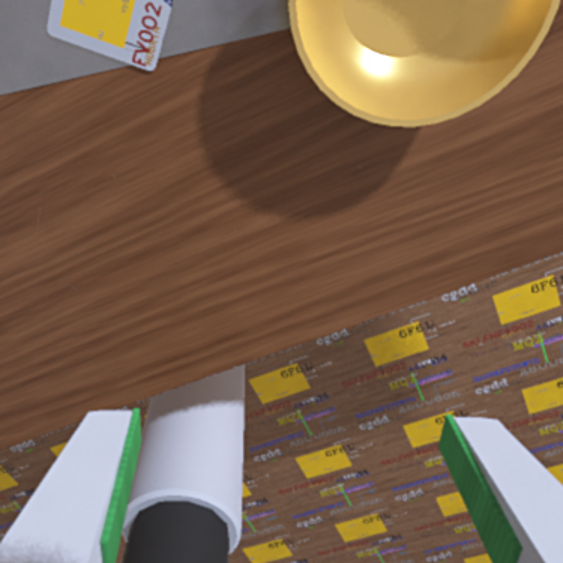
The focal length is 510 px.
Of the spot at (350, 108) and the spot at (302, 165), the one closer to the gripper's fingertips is the spot at (350, 108).
